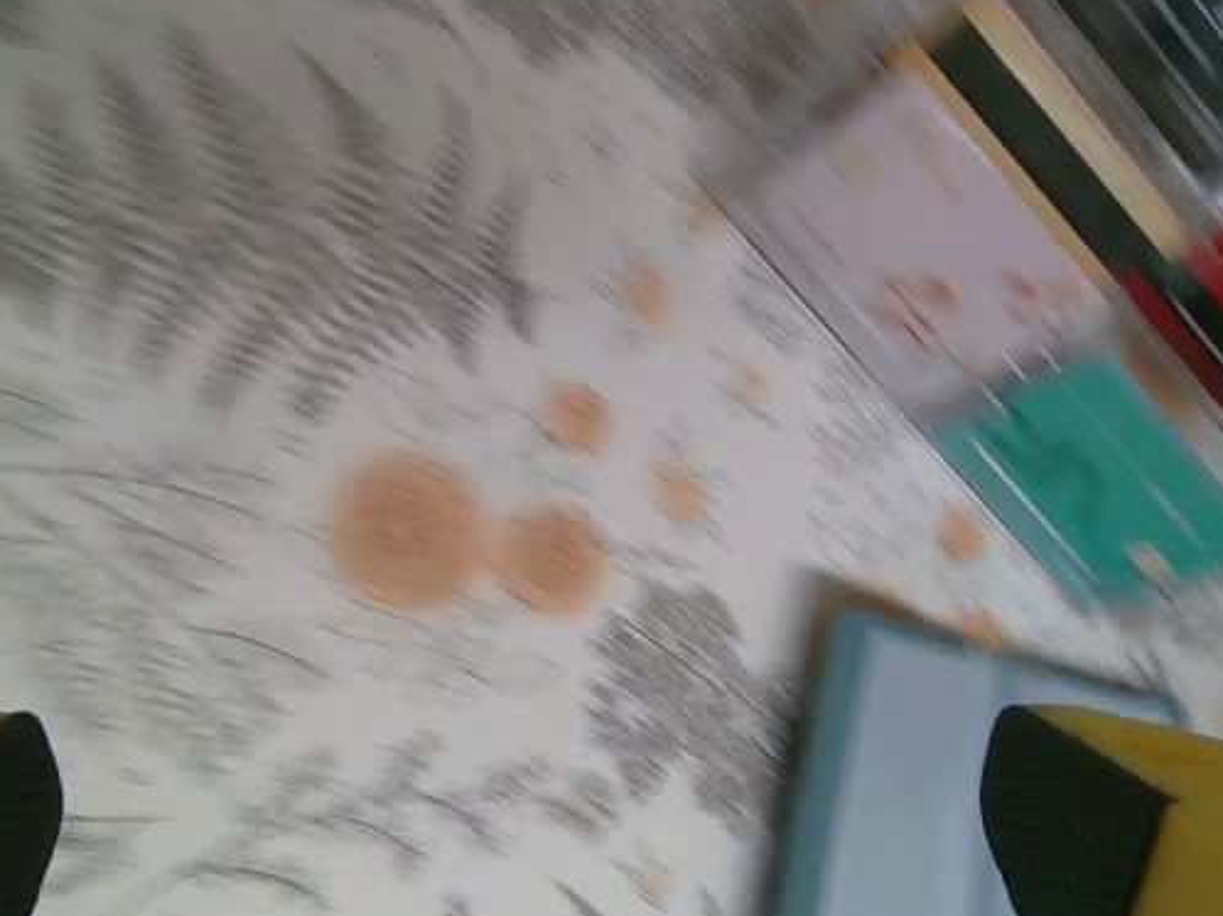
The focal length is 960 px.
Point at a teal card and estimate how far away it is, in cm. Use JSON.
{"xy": [1089, 475], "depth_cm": 28.6}
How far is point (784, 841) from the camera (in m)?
0.270
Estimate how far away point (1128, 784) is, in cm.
7.2
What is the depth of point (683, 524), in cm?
27.3
